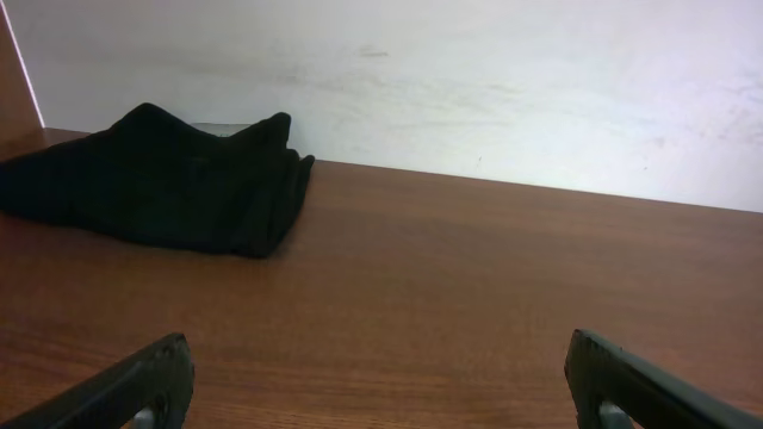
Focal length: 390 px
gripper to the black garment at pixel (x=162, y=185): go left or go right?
left
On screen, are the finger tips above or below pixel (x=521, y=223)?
below
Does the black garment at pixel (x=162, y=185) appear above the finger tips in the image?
yep
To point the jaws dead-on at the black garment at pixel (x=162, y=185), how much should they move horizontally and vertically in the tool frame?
left by 257 millimetres, down by 93 millimetres
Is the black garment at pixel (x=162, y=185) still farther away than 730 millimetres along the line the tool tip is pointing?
nope
